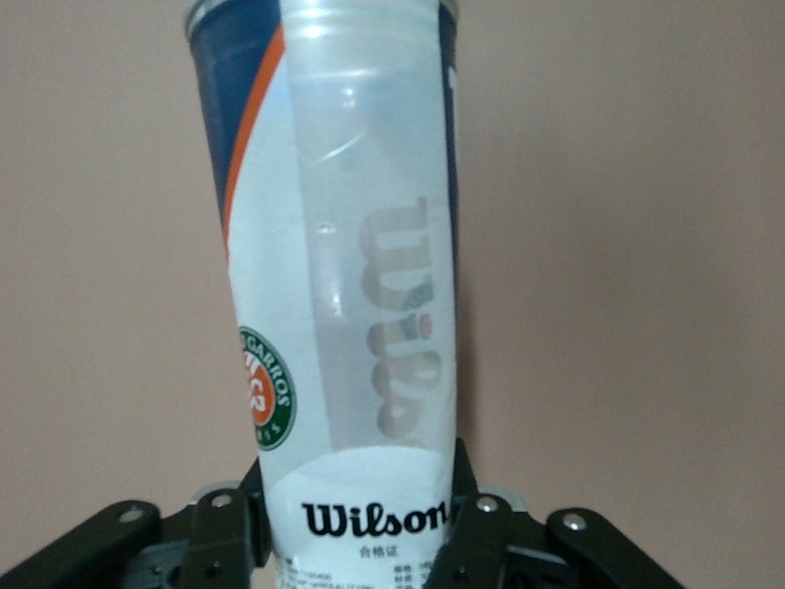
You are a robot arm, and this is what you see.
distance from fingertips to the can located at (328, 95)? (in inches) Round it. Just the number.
5

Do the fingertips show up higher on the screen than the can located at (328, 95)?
no

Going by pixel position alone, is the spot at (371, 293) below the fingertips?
no

